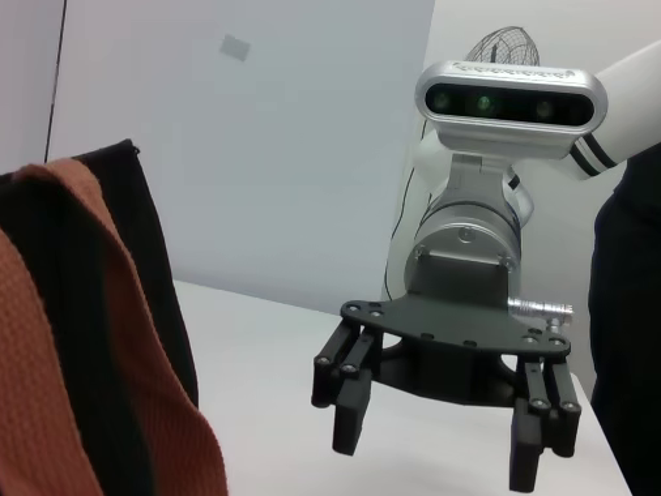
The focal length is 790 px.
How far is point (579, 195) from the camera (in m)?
1.847
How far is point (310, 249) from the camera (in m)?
0.892
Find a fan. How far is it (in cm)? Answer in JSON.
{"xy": [508, 45], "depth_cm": 189.3}
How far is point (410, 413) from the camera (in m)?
0.620
